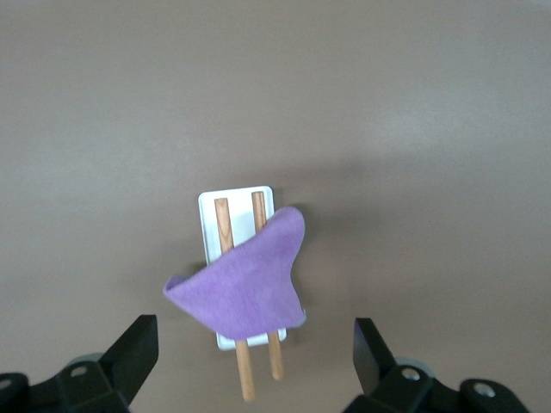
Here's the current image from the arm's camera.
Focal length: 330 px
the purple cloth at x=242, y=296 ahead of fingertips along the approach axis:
19.8 centimetres.
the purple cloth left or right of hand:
Left.
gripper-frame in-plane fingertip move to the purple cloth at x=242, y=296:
2.9 centimetres to the left; 5.0 centimetres down.
